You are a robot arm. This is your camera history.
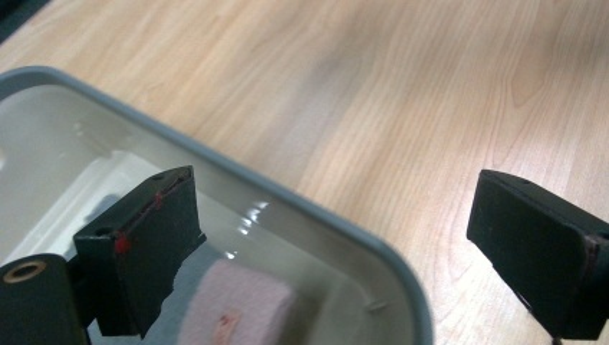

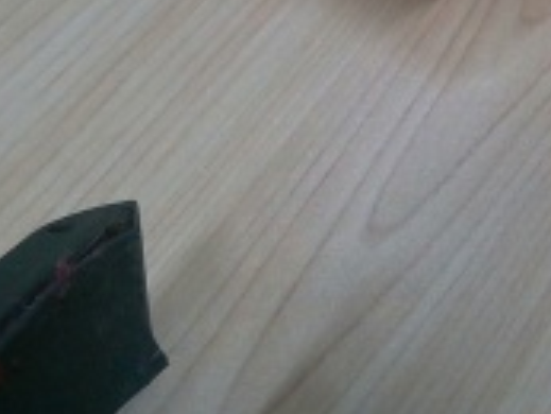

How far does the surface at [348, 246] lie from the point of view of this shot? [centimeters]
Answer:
Approx. 12.6 centimetres.
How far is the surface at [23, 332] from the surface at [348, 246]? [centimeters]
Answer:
Approx. 6.6 centimetres.
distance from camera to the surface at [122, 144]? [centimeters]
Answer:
Approx. 15.4 centimetres.
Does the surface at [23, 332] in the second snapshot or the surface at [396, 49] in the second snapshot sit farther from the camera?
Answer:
The surface at [396, 49] in the second snapshot.
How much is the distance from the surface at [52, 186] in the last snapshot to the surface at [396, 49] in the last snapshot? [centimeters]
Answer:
Approx. 7.8 centimetres.
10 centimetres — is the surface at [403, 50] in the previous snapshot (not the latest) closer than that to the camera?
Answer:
No.
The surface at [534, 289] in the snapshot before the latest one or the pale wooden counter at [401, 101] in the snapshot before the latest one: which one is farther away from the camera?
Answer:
The pale wooden counter at [401, 101] in the snapshot before the latest one.
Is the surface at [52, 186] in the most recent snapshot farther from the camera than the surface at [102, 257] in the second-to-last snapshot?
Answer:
Yes.
